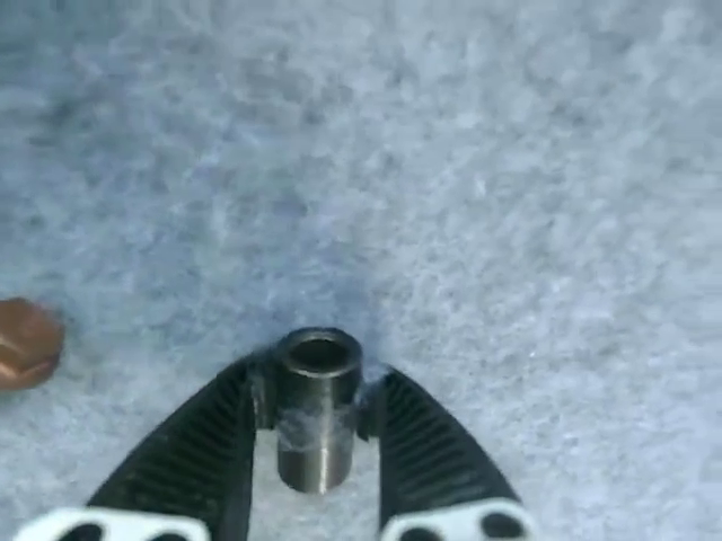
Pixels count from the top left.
- Taking depth into account, what's the distance between point (359, 277) and the dark metal sleeve at pixel (317, 423)? (Unit: centimetres) Return JSON.
- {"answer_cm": 3.3}
- How far is the dark metal sleeve at pixel (317, 423) from where the picture was taken? (Unit: centimetres) Return JSON.
- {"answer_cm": 10.9}
- please estimate depth for point (679, 185)
(Unit: centimetres) Return JSON.
- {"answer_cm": 10.1}
- Could you check if point (252, 245) is closer to the camera than 20 cm? Return JSON.
- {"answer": true}
- If I'm looking through this camera, how far away is point (387, 236)? (Unit: centimetres) Return JSON.
- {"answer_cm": 10.8}
- Please give distance of point (355, 129) from point (126, 302). (Unit: centimetres) Return JSON.
- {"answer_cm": 6.5}
- Where along the depth axis is point (126, 302), counting from the camera? (Unit: centimetres) Return JSON.
- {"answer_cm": 11.6}
- Please estimate how far point (387, 236) lies from point (570, 193). (Unit: centimetres) Return JSON.
- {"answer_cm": 3.8}
